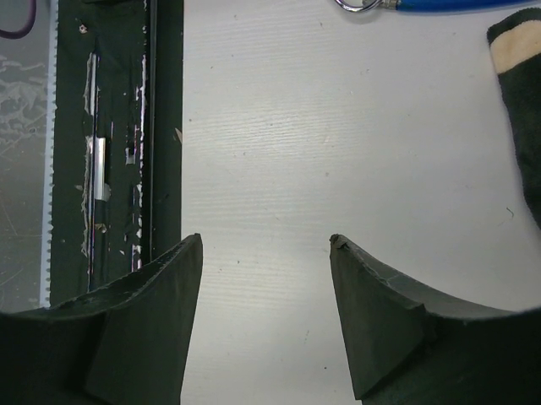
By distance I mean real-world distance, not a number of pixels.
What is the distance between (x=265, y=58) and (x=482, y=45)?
199mm

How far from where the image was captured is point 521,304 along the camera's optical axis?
27.6cm

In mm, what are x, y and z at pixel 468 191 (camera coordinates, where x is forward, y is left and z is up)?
(289, -175, 11)

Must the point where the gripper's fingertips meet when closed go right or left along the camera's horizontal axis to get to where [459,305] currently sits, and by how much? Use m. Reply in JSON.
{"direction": "right", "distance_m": 0.043}

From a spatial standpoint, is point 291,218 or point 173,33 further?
point 173,33

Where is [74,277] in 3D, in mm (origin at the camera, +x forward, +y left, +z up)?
(363, 217, -82)

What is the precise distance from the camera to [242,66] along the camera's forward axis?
1.115 ft

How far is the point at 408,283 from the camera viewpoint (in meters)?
0.09

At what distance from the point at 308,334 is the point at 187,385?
137 mm

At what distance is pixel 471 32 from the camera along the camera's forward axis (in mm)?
295

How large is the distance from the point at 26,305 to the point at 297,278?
316 millimetres

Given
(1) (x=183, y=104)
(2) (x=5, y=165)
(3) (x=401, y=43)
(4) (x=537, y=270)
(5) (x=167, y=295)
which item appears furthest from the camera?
(2) (x=5, y=165)

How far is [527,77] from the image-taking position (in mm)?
252

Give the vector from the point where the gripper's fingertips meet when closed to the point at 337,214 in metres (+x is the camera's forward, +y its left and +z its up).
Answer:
(0.162, -0.065, 0.006)

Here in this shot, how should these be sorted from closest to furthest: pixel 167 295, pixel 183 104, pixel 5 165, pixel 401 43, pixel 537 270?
pixel 167 295 < pixel 537 270 < pixel 401 43 < pixel 183 104 < pixel 5 165

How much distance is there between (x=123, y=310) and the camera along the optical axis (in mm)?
68

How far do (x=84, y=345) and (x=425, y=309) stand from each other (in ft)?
0.21

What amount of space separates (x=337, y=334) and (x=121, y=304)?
10.68 inches

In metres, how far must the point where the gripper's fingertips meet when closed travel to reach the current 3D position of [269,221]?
0.18

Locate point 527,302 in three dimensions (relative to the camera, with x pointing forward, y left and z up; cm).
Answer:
(27.5, -21.6, -8.3)

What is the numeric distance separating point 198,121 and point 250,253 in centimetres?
14.9

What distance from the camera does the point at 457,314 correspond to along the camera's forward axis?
6.1cm

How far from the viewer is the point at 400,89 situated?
1.002ft

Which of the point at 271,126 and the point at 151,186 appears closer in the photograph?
the point at 271,126

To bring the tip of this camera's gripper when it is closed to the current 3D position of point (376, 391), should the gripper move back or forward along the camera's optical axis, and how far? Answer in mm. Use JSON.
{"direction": "back", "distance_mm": 61}

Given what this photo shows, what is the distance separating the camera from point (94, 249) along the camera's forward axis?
1.183 ft

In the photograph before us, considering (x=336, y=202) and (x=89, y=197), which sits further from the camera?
(x=89, y=197)
